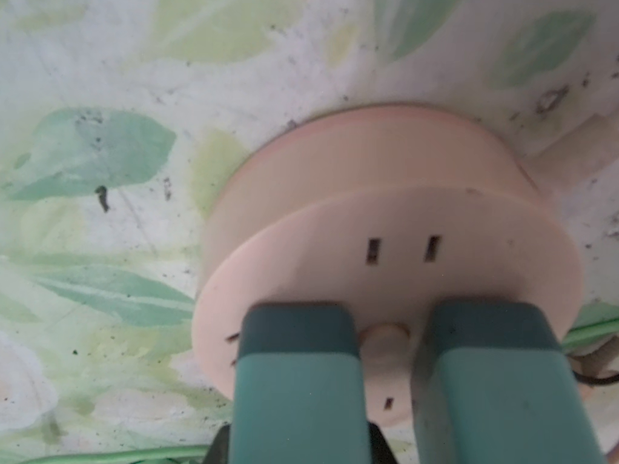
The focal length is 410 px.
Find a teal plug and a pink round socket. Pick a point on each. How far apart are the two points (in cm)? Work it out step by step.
Teal plug: pixel (294, 376), depth ≈ 7.9 cm
Pink round socket: pixel (395, 219), depth ≈ 8.1 cm
Offset in the image plane ≈ 3.5 cm
Depth offset = 8.1 - 7.9 = 0.2 cm
Straight-line distance = √(offset in the image plane² + depth offset²) = √(3.5² + 0.2²) = 3.5 cm
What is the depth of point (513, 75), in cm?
9.5
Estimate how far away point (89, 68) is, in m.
0.089
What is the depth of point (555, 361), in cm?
8.2
